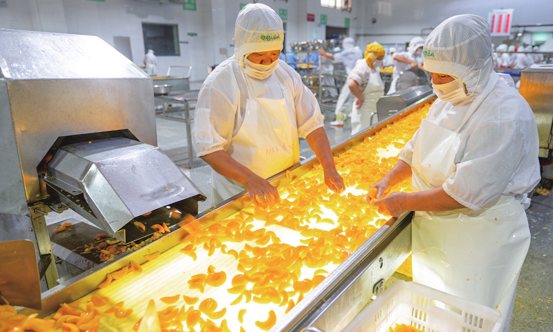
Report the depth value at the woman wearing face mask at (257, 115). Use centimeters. 179.8
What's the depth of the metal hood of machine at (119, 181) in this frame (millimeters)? 1183
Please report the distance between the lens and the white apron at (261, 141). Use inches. 72.2
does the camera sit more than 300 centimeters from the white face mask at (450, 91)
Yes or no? No.
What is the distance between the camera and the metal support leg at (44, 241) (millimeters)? 1463
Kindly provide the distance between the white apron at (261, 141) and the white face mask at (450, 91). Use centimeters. 81.1
